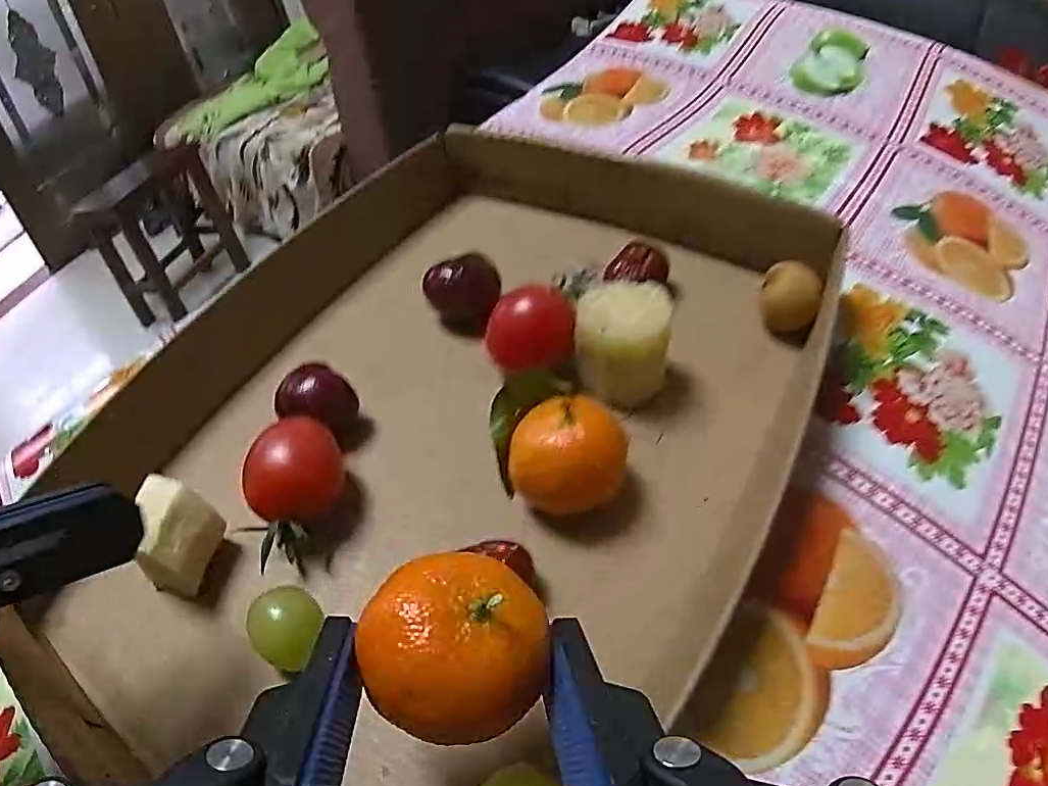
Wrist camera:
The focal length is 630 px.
Set the gripper width for the orange @ 450,635: how wide is it?
[A] 1.1 cm
[B] 6.3 cm
[C] 3.5 cm
[D] 1.9 cm
C
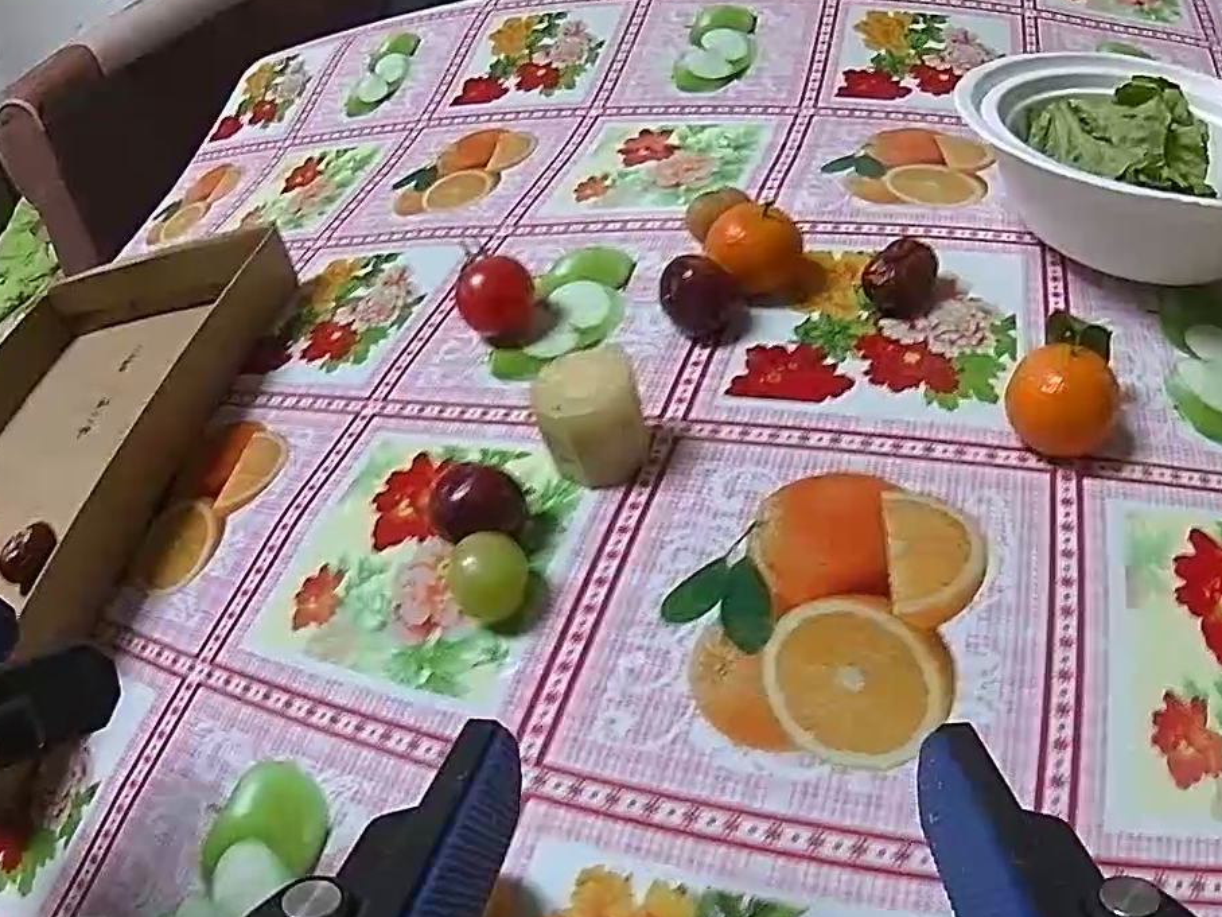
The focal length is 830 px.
Set the gripper width for the small orange @ 757,243: how wide is it?
[A] 7.2 cm
[B] 3.7 cm
B
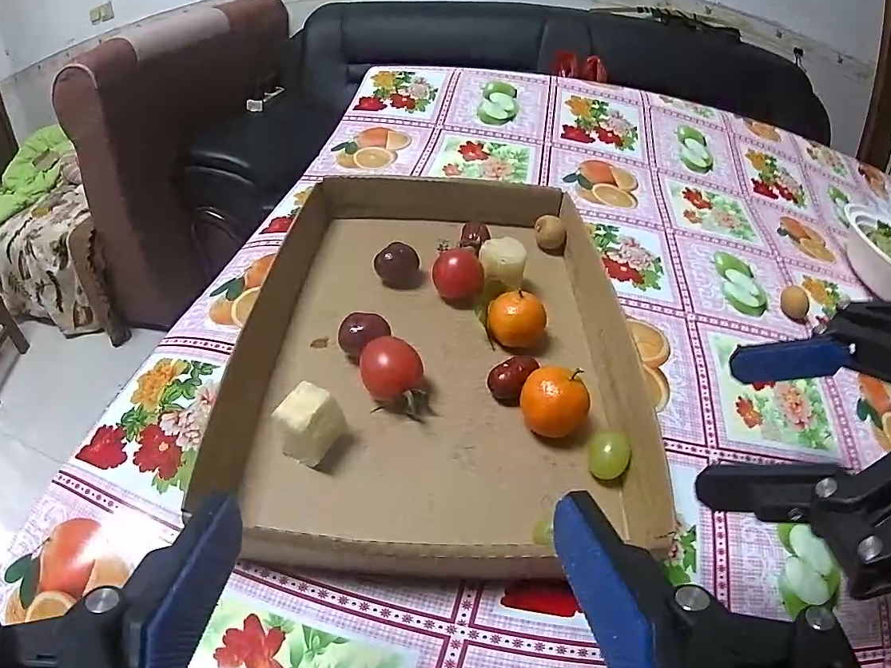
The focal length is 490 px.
Set the gripper width for the tomato @ 459,274: how wide is it?
[A] 2.1 cm
[B] 1.4 cm
[C] 3.3 cm
[D] 0.9 cm
C
